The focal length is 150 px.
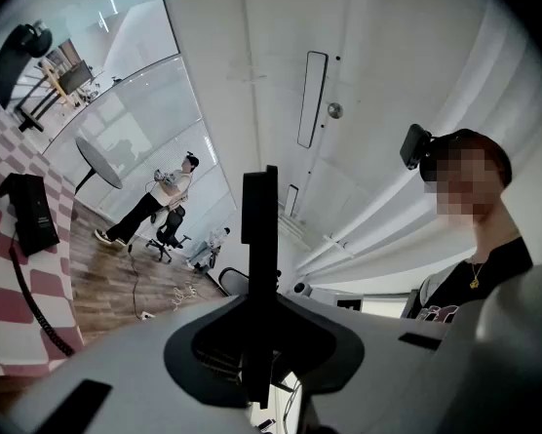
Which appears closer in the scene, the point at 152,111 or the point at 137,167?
the point at 152,111

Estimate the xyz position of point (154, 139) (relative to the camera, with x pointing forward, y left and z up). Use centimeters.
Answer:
(174.4, 175.8, 122.2)

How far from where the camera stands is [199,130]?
2.262 meters

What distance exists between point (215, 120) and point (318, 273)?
3.640 m

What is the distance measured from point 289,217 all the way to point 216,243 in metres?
2.292

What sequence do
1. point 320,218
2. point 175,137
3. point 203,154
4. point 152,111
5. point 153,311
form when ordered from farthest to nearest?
point 320,218, point 203,154, point 175,137, point 152,111, point 153,311

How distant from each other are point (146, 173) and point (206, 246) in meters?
2.686

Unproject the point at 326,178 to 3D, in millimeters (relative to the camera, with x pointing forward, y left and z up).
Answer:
(2776, -1072, 741)

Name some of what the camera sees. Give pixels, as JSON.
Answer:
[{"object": "telephone", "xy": [30, 211]}]

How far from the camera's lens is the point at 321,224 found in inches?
152.58

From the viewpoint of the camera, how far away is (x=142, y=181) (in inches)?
76.08

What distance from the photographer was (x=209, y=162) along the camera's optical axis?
2.893 meters

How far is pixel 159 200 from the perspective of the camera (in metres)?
1.699

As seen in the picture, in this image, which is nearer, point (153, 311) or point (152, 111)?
point (153, 311)

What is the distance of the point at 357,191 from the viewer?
2410 millimetres

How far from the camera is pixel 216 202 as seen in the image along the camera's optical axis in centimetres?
388.3

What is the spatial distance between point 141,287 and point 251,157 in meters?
3.596

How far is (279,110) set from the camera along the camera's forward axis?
93.83 inches
